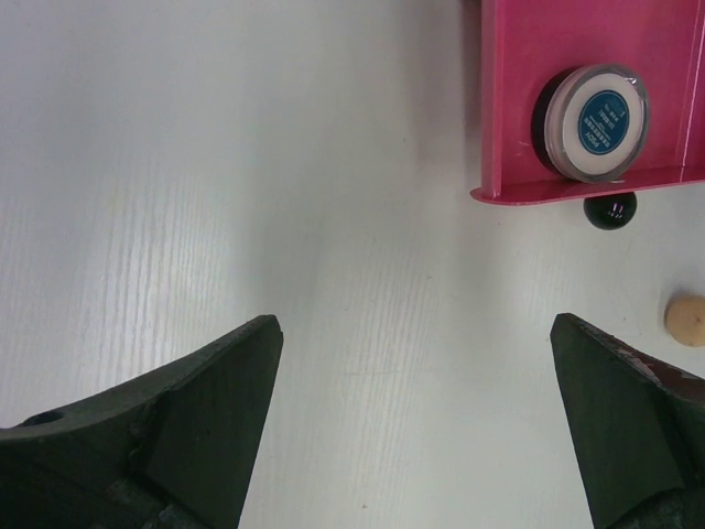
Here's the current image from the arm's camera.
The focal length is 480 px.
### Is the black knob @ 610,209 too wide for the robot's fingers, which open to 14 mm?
Yep.

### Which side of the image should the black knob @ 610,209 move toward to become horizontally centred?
Left.

